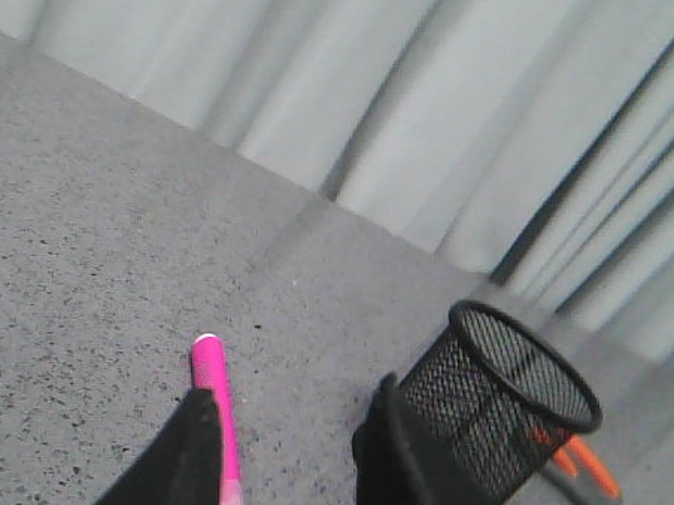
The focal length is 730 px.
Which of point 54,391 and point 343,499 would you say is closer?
point 54,391

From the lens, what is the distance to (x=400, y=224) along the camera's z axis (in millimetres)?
740

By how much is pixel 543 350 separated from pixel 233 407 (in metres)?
0.167

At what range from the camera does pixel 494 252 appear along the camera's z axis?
84.5 cm

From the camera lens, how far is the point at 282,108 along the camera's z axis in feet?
2.121

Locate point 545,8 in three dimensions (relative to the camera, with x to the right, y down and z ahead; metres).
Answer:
(0.180, -0.212, 0.646)

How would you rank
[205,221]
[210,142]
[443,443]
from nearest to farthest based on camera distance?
[443,443]
[205,221]
[210,142]

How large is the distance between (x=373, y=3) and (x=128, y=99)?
220mm

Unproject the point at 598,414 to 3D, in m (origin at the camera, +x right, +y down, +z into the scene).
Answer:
(0.129, 0.080, 0.376)

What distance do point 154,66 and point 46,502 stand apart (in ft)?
1.383

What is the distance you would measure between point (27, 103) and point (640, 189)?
64.1cm

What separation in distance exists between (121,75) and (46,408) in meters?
0.381

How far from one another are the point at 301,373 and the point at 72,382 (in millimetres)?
150

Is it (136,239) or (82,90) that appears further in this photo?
(82,90)

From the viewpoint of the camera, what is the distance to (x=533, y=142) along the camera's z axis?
772 mm

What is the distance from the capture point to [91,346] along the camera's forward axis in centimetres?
33.9

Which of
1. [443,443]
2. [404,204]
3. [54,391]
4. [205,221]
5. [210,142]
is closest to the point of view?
[54,391]

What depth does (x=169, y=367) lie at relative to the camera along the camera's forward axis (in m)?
0.361

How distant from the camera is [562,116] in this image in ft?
2.496

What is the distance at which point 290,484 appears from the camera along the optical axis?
13.65 inches

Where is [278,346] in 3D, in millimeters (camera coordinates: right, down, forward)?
(-35, 56, 439)

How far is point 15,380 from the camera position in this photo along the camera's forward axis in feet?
0.971

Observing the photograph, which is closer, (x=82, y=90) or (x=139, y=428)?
(x=139, y=428)
